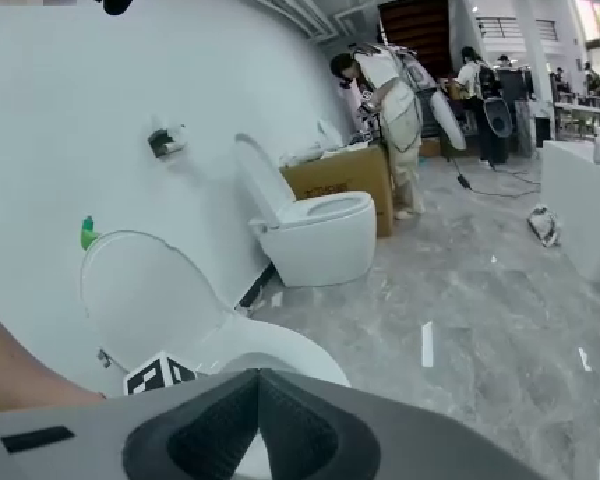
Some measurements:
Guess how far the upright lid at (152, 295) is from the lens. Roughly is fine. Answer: roughly 479 mm
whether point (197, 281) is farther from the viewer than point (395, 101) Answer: nope
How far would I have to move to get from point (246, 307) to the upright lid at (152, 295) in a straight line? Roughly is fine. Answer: roughly 843 mm
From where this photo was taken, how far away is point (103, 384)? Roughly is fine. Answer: roughly 485 mm
